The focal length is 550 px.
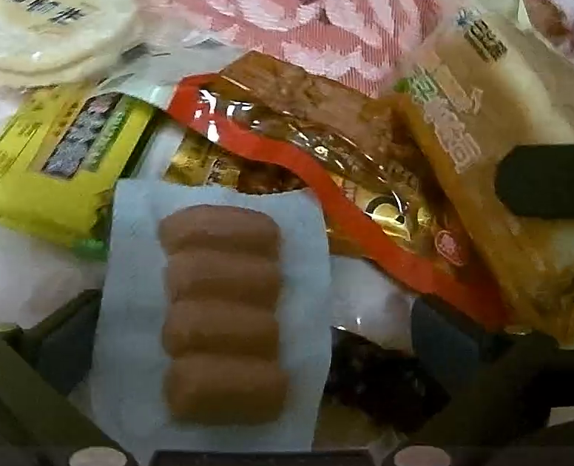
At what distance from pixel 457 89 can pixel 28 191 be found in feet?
0.442

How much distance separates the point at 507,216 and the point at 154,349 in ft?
0.326

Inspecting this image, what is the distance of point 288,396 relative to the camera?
132 mm

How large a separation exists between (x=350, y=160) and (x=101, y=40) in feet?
0.308

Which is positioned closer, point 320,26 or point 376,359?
point 376,359

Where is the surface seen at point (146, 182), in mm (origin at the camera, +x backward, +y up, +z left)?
(-162, 15, 42)

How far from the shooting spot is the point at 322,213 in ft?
0.541

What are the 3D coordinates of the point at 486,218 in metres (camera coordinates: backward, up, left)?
(-0.148, 0.003, -0.056)

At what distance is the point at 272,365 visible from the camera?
0.132m

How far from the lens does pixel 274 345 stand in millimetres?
135

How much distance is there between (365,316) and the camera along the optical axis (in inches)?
6.44

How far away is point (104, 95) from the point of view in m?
0.182

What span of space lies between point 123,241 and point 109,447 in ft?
0.303

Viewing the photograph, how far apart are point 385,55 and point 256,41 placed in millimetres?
57

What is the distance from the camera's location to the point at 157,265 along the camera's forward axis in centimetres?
14.5

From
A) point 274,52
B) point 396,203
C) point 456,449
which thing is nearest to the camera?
point 456,449

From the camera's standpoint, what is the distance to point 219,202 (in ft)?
0.529

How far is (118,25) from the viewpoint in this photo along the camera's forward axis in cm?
17.7

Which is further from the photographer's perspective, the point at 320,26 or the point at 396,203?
the point at 320,26

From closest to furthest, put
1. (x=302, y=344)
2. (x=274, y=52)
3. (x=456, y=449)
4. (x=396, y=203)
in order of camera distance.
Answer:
(x=456, y=449) → (x=302, y=344) → (x=396, y=203) → (x=274, y=52)

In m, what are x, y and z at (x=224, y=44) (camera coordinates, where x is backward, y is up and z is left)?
(-0.222, 0.079, 0.026)

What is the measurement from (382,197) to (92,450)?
4.92 inches

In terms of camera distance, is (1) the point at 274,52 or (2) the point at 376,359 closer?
(2) the point at 376,359
